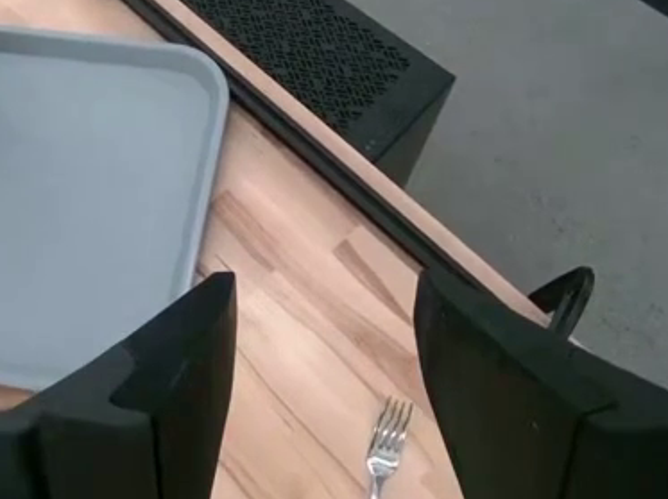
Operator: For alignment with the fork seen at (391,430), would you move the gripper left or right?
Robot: right
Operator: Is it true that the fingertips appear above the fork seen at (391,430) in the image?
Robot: yes
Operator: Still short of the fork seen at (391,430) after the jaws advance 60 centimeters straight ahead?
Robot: no
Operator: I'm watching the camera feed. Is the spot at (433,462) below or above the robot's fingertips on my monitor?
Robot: below
